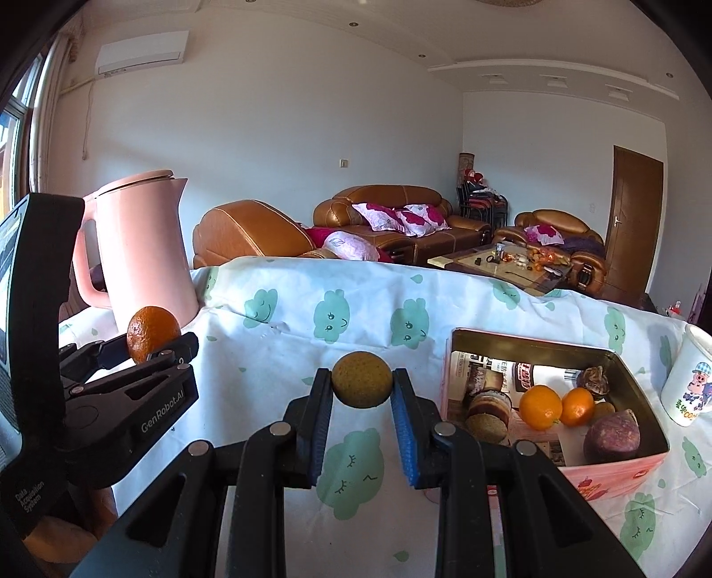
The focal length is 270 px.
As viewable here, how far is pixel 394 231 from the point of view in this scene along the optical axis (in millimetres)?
2325

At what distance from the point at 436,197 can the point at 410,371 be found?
363.7 cm

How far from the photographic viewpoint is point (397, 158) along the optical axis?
10.079 feet

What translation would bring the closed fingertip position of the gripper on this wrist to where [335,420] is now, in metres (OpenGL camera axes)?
(-0.020, -0.053, -0.073)

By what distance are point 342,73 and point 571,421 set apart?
331.0 centimetres

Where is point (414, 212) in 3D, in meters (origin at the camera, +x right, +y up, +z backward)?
(0.603, 1.018, -2.811)

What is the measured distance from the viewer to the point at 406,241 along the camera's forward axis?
7.347ft

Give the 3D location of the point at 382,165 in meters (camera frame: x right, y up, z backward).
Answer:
(0.288, 1.696, -2.978)

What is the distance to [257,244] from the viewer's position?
1.09 metres

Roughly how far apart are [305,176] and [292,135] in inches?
17.44

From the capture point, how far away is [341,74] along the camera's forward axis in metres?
2.15

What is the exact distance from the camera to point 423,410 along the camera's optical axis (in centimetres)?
8.7

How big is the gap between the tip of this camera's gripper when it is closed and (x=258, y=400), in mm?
132

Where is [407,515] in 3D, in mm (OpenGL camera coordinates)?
(30, -127, -129)

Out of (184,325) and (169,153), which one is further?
(169,153)

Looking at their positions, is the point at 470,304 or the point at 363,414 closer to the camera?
the point at 363,414

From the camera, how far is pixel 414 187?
316.8 cm

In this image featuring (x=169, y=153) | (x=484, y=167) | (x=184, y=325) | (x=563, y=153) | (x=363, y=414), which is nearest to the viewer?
(x=363, y=414)

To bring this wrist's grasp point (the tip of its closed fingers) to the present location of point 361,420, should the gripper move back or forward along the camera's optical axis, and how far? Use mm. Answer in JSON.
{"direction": "forward", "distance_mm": 71}

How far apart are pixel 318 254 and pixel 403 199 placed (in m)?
2.21

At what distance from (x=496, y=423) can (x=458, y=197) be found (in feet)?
14.85

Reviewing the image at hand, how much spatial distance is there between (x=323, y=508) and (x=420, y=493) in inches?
2.45

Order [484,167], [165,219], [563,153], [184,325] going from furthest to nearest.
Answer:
[484,167] → [563,153] → [184,325] → [165,219]

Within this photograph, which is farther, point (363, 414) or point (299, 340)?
point (299, 340)

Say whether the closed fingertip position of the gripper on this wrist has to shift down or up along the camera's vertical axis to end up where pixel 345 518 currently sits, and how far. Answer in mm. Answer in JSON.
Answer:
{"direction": "down", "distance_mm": 90}

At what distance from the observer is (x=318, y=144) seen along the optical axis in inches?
93.00

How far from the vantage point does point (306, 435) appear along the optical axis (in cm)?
7.4
